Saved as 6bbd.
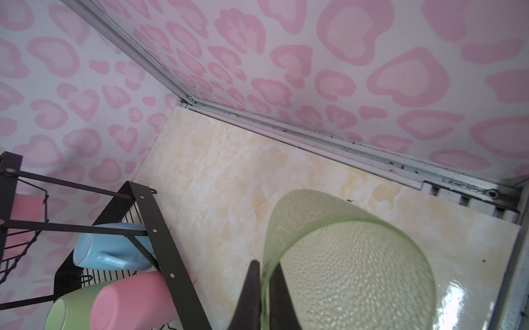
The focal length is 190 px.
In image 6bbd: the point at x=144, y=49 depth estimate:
47.5 centimeters.
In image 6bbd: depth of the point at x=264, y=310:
7.1 centimeters.
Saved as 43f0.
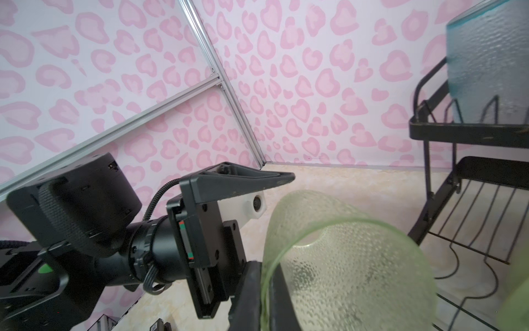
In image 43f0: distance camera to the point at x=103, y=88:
53.3 centimeters.
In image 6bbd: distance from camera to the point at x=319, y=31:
19.6 centimeters.
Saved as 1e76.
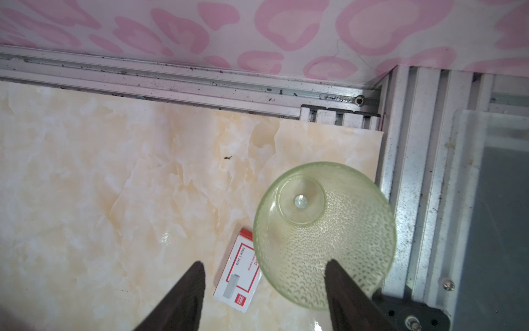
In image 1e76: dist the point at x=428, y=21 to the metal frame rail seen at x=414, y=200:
14.7 centimeters.
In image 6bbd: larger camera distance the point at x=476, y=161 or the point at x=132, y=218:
The point at x=132, y=218.
